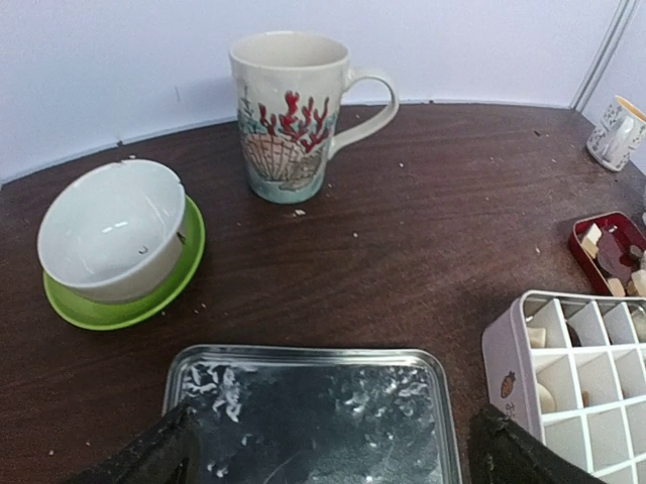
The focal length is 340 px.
**Question:** Compute the depth of pixel (344, 234) in camera coordinates.
(A) 0.509m
(B) 0.864m
(C) 0.300m
**Answer:** (C)

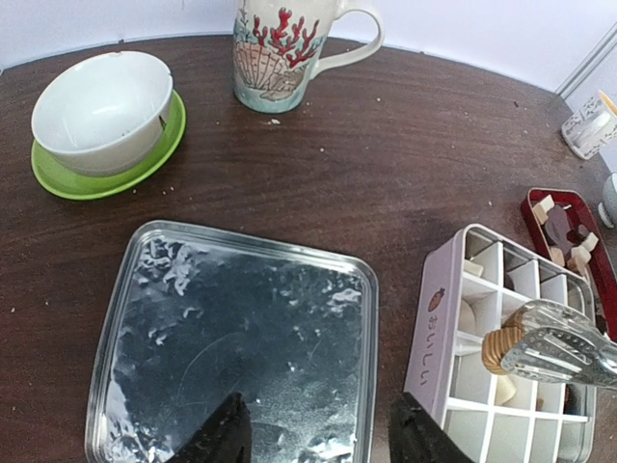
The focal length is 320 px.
**Question:** Compute the depth of pixel (263, 370) in camera coordinates.
(A) 0.029m
(B) 0.205m
(C) 0.055m
(D) 0.107m
**Answer:** (B)

